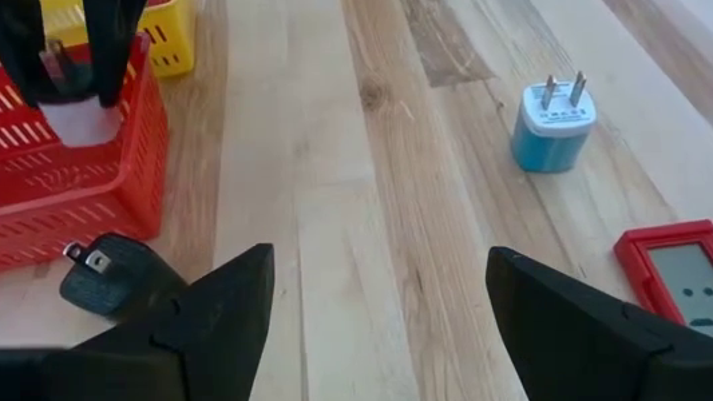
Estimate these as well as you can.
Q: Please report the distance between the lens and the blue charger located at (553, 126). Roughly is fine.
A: Approx. 20 cm
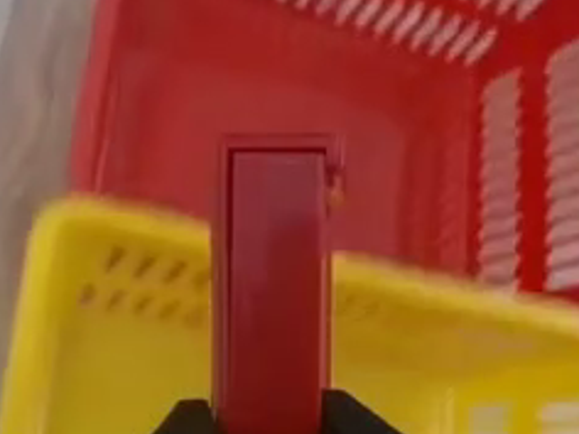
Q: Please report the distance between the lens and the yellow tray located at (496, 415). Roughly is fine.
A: Approx. 23 cm
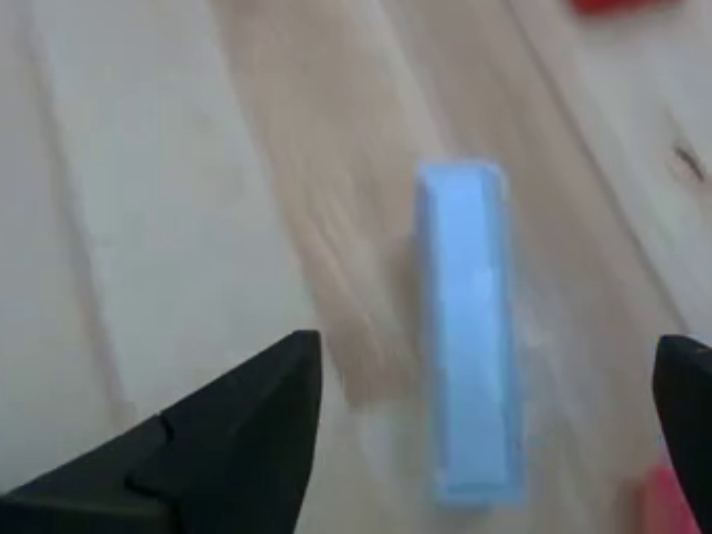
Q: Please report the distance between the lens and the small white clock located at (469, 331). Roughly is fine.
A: Approx. 12 cm
